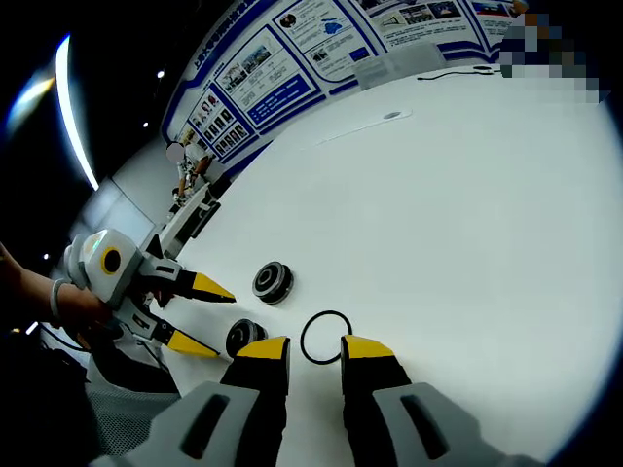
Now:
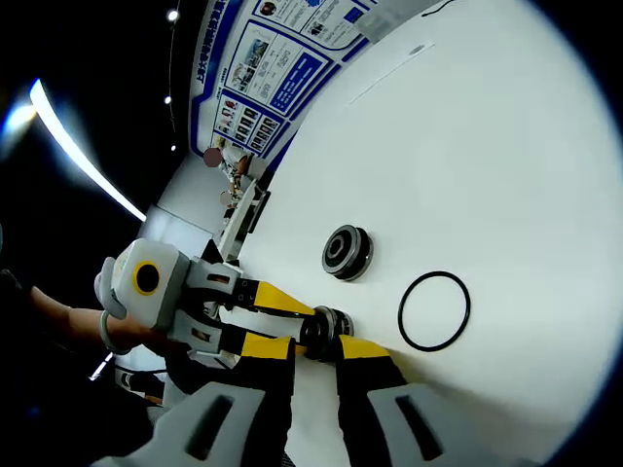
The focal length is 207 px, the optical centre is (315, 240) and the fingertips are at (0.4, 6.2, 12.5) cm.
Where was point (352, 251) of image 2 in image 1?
[276, 283]
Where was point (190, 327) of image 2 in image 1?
[132, 312]
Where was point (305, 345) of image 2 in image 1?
[230, 346]
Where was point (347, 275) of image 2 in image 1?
[269, 300]
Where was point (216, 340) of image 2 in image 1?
[151, 329]
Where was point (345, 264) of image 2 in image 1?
[269, 291]
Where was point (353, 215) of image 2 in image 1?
[283, 250]
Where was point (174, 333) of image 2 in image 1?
[118, 313]
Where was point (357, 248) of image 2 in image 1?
[280, 281]
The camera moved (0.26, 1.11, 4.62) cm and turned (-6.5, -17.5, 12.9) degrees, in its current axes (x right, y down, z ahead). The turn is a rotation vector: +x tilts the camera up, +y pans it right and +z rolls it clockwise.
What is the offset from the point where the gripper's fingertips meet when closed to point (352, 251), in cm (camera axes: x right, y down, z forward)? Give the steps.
Match in image 1: (276, 283)
Lens distortion: small
Without the rotation = (276, 283) rotated by (6.5, 17.5, -12.9) degrees = (347, 259)
Disparity in y = 259 - 251 = 8 px, too small to triangulate
Estimated depth ~ 14.3 cm
Right of the camera = (x - centre x) * depth / focal length = (352 - 315) * 14.3 / 207 = 2.6 cm
Down from the camera = (y - centre y) * depth / focal length = (251 - 240) * 14.3 / 207 = 0.8 cm
From the fingertips = (right, down, depth) - fingertips = (2.6, 0.8, 14.3) - (0.4, 6.2, 12.5) = (2.2, -5.4, 1.8) cm
Between the fingers? no
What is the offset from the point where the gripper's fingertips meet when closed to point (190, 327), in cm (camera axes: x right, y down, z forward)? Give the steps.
Match in image 1: (132, 312)
Lens distortion: too large to triangulate
Estimated depth ~ 13.7 cm
Right of the camera ~ -10.3 cm
Down from the camera ~ 7.2 cm
From the fingertips = (right, down, depth) - fingertips = (-10.3, 7.2, 13.7) - (0.4, 6.2, 12.5) = (-10.7, 1.0, 1.2) cm
Between the fingers? no
